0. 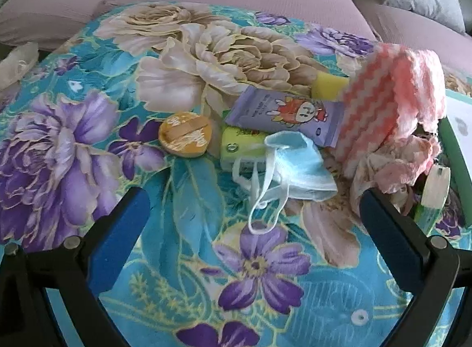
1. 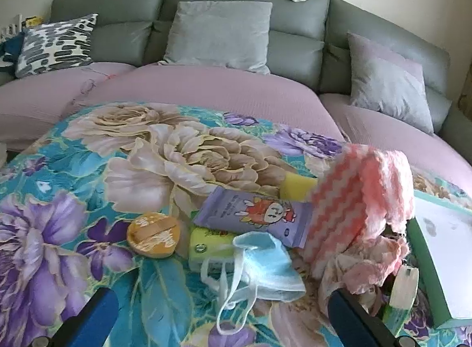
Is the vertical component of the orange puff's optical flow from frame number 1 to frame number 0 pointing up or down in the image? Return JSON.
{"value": "up"}
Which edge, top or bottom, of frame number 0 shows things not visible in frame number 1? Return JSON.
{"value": "bottom"}
